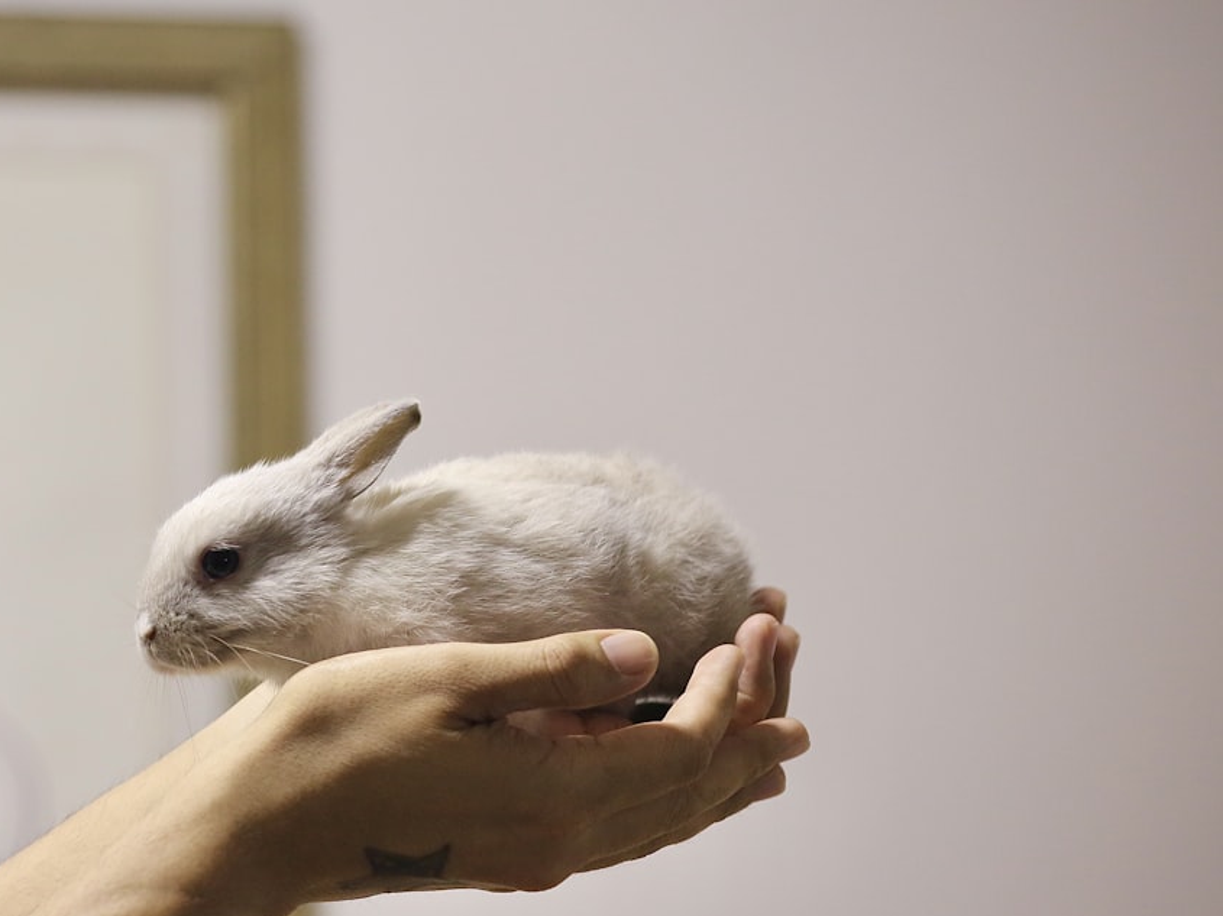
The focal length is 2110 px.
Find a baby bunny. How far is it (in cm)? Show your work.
Pixel: (437, 557)
Endpoints: (151, 562), (746, 553)
Size in pixels = √((746 − 151)² + (562 − 553)²) = 595 px
Actual size ≈ 16.0 cm
Distance from the camera = focal length × actual size ÷ size in pixels = 2110 × 16.0 ÷ 595 = 56.7 cm
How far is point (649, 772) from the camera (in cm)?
54.0
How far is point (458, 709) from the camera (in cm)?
52.4
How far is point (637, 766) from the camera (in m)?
0.538
